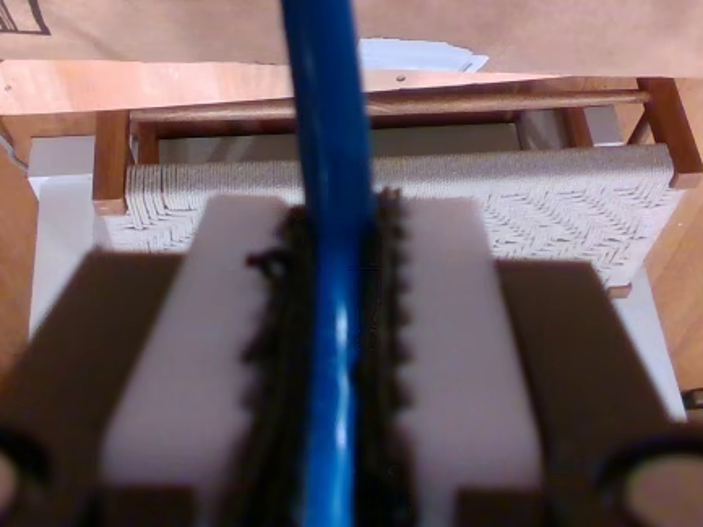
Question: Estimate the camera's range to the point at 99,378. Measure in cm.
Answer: 7.5 cm

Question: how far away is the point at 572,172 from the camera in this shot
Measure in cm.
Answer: 139.7 cm

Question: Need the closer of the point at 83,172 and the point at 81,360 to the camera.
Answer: the point at 81,360

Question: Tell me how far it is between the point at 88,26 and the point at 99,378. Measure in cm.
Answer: 33.5 cm

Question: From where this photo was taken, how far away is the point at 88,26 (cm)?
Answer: 38.3 cm

